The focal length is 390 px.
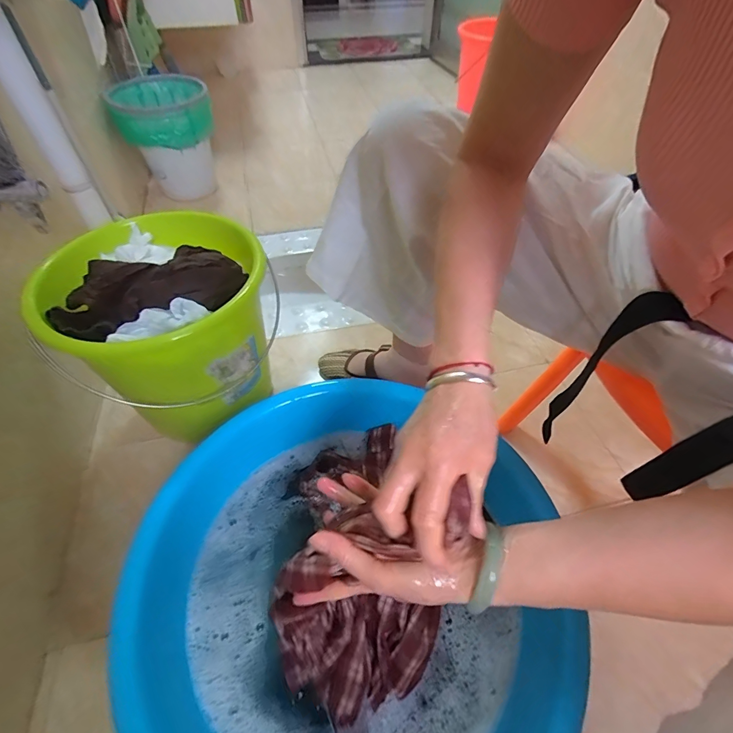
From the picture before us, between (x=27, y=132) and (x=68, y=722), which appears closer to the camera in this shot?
(x=68, y=722)

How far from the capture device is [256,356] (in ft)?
2.050

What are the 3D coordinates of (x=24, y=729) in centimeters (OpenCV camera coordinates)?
(-40.5, 42.9, 45.8)

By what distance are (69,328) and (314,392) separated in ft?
1.092

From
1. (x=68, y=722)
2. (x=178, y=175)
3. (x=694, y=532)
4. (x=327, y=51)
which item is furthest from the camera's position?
(x=327, y=51)

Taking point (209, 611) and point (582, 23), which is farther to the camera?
point (209, 611)

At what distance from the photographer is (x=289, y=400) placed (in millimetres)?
573

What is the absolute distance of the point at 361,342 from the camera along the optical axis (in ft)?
2.922

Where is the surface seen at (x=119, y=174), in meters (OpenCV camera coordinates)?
(-0.716, -0.555, 1.123)

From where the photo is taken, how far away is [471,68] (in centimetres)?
144.5

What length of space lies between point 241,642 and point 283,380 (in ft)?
1.483

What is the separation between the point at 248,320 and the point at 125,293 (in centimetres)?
16.5

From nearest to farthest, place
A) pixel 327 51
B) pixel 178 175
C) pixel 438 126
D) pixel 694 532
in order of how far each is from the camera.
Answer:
1. pixel 694 532
2. pixel 438 126
3. pixel 178 175
4. pixel 327 51

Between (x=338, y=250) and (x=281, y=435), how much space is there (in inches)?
11.44

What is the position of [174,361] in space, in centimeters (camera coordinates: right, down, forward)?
(-24.7, -0.6, 50.0)

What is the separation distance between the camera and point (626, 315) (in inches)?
14.34

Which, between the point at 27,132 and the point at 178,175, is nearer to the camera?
the point at 27,132

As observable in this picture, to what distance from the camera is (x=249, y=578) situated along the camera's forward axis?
19.99 inches

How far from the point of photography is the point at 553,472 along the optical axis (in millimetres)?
691

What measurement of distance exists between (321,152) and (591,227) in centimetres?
142.0

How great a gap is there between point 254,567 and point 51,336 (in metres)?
0.380

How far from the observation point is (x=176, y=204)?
1.269 metres

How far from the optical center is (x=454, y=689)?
0.438m
